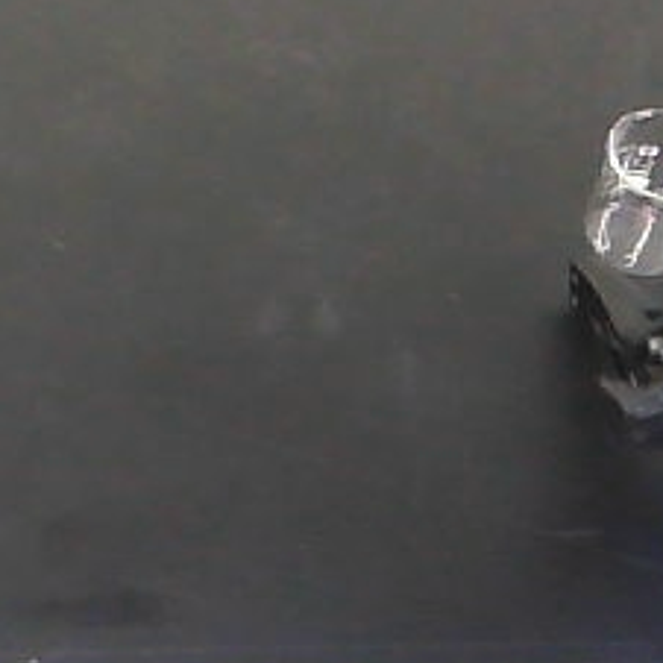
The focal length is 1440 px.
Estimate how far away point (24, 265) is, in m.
0.618
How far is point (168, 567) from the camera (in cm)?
53.4
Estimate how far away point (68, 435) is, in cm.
56.6
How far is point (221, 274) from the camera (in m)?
0.617
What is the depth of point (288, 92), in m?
0.678
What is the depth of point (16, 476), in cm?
55.4
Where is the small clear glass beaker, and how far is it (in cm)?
(661, 165), 61.7 cm
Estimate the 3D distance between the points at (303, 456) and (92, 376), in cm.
9.0
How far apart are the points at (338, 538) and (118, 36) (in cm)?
27.3
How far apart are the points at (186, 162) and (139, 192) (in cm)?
2.9
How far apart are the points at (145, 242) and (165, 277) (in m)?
0.019
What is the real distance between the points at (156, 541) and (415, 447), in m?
0.107
